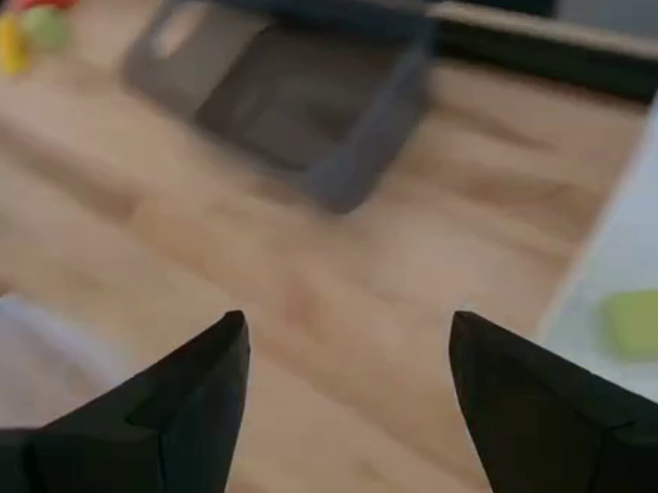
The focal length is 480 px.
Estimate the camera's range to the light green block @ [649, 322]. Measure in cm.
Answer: approximately 23.5 cm
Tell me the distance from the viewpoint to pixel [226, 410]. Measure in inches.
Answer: approximately 3.4 in
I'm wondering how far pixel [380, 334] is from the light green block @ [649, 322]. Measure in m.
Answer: approximately 0.141 m
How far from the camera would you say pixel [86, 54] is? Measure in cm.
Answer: approximately 49.4 cm
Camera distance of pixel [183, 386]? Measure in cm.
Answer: approximately 6.9 cm
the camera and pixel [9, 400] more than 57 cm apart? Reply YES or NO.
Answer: NO
